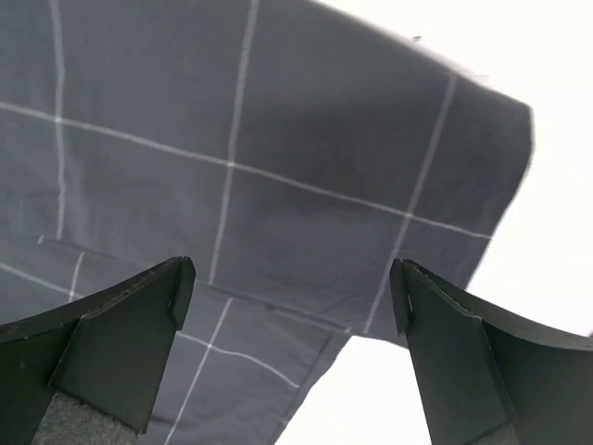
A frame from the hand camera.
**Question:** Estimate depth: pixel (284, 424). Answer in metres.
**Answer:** 0.261 metres

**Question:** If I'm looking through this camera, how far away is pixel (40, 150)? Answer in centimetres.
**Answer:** 18.5 centimetres

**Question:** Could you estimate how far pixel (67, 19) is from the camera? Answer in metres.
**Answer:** 0.164 metres

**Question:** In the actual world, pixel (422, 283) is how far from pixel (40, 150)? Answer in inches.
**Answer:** 7.7 inches

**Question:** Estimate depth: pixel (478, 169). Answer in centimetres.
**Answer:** 18.2 centimetres

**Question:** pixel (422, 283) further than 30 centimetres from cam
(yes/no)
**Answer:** no

